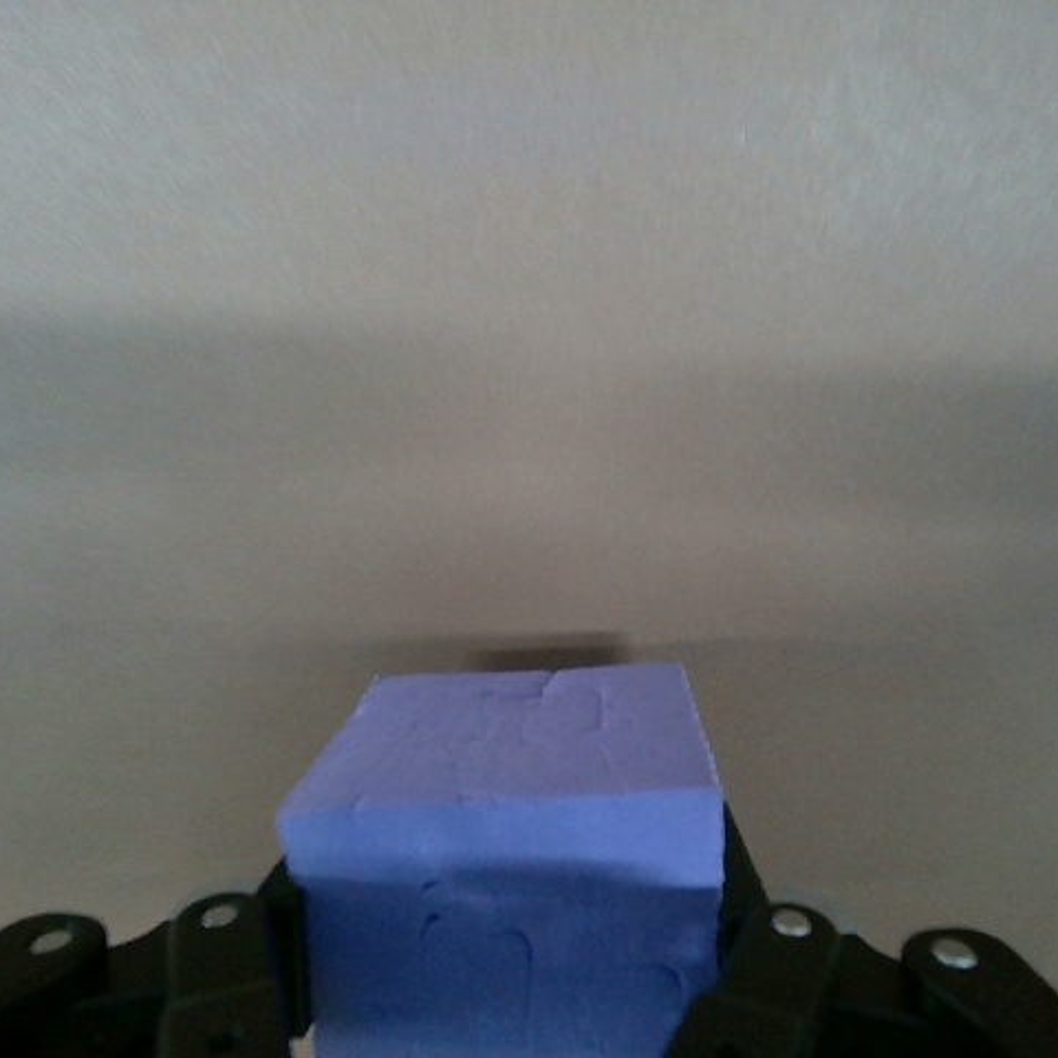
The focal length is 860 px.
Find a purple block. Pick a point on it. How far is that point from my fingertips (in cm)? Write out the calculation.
Where the fingertips would meet: pixel (528, 861), depth ≈ 16.4 cm
Purple block: pixel (503, 836), depth ≈ 11.4 cm
Forward = object depth − fingertip depth = 11.4 − 16.4 = -5.0 cm
Right of the fingertips ≈ 0.0 cm
Down from the fingertips ≈ -2.2 cm
Total distance = √(forward² + right² + down²) = √((-5.0)² + 0.0² + (-2.2)²) = 5.5 cm
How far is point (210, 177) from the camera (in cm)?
16.4
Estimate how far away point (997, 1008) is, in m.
0.095
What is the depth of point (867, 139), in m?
0.165
